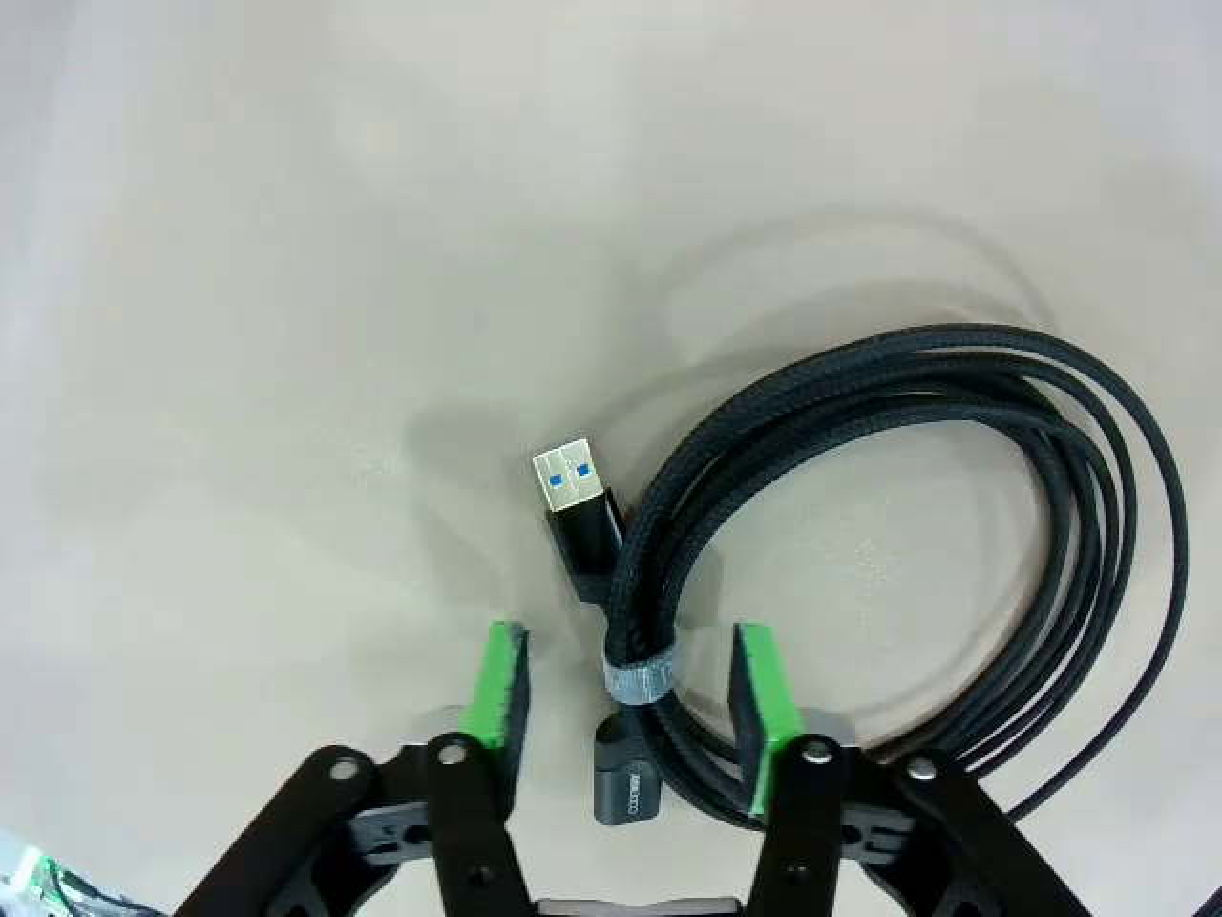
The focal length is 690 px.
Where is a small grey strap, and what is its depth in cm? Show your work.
Pixel: (640, 679)
Opposite edges: (606, 682), (674, 671)
Size in pixels = sqrt((674 - 606)**2 + (682 - 671)**2) = 69 px
Physical size ~ 1.5 cm
Depth = focal length * physical size / size in pixels = 690 * 1.5 / 69 = 15.0 cm
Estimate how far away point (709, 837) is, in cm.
20.2
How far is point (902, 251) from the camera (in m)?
0.128
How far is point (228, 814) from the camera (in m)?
0.193
